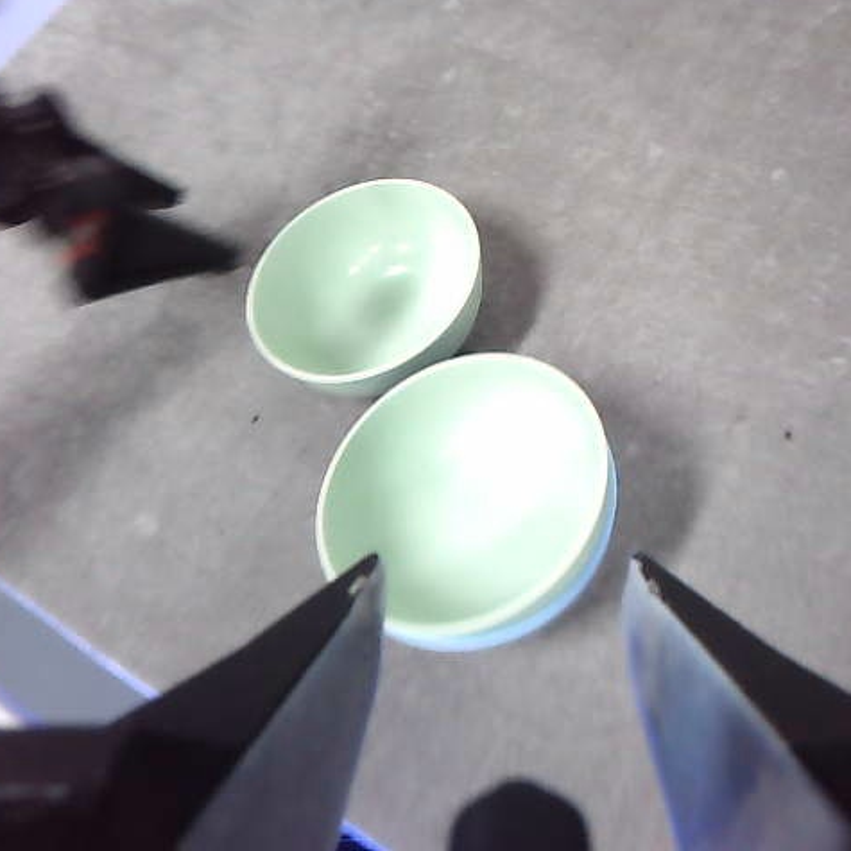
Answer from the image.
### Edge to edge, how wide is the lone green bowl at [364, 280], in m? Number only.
0.136

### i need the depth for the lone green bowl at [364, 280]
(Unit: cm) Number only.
50.2

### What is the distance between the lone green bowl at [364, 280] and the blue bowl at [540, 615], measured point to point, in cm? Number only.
26.1

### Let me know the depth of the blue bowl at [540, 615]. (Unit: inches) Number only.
12.9

